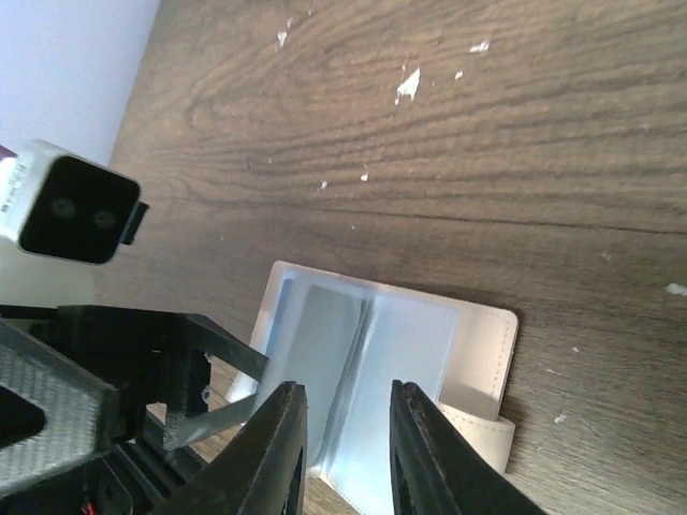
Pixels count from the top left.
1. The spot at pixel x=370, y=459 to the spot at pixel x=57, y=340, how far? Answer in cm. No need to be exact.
14 centimeters
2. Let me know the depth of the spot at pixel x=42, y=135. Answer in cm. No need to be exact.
57 centimeters
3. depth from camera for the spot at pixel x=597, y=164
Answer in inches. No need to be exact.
6 inches
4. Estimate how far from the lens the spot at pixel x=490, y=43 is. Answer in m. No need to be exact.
0.21 meters
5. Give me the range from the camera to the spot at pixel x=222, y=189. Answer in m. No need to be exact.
0.35 meters
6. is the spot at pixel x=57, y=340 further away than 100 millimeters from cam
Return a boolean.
True
